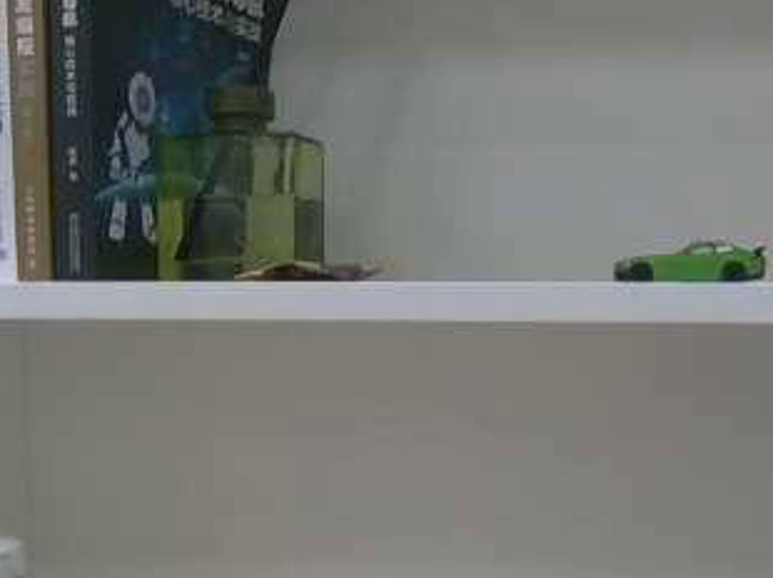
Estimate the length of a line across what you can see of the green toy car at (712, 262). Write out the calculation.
True size: about 8.0 cm
Opposite edges: (617, 262), (766, 262)
Size in pixels = 766 - 617 = 149 px
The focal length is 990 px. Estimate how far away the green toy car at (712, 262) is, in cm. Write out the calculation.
Depth = focal length * true size / size in pixels = 990 * 8.0 / 149 = 53.2 cm
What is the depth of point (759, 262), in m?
0.532
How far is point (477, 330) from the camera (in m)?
0.693
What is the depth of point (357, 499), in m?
0.714
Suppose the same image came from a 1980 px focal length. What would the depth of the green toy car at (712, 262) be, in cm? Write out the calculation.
Depth = focal length * true size / size in pixels = 1980 * 8.0 / 149 = 106.3 cm
